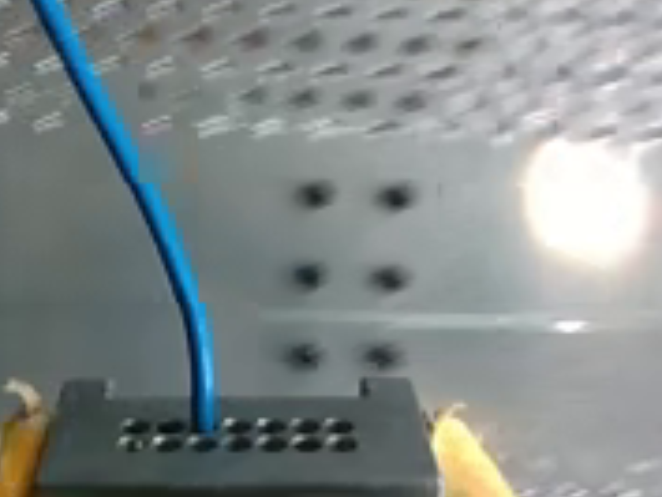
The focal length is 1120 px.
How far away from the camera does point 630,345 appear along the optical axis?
441mm

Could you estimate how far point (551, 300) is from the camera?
0.435 m

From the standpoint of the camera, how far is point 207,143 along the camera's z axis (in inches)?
16.22

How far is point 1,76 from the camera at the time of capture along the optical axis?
1.311 feet

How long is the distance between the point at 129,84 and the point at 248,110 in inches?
1.75

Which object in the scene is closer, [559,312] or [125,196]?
[125,196]

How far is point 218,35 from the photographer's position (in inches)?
16.07

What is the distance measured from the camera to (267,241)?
0.419m

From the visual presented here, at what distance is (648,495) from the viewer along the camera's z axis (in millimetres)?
450

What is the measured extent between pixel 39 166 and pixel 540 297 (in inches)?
7.62

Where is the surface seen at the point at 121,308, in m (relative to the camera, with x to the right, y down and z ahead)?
(-0.078, 0.022, 0.414)

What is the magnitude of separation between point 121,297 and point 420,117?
5.07 inches

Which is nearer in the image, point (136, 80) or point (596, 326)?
point (136, 80)

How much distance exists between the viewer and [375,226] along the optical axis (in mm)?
423

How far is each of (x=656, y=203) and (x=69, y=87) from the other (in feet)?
0.727

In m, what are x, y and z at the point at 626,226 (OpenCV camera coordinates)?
(0.110, -0.008, 0.436)
